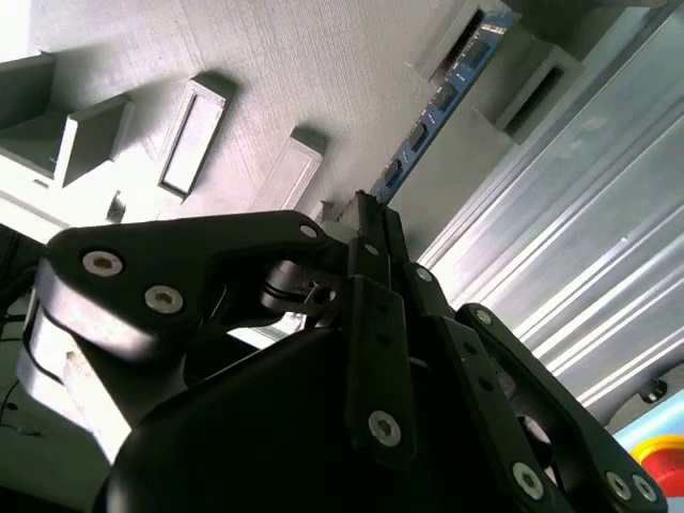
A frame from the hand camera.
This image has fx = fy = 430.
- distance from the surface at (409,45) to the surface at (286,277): 12.0 cm
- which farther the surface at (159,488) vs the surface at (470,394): the surface at (470,394)
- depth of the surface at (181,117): 18.1 cm
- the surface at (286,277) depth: 11.0 cm
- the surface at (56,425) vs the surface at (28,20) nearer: the surface at (28,20)
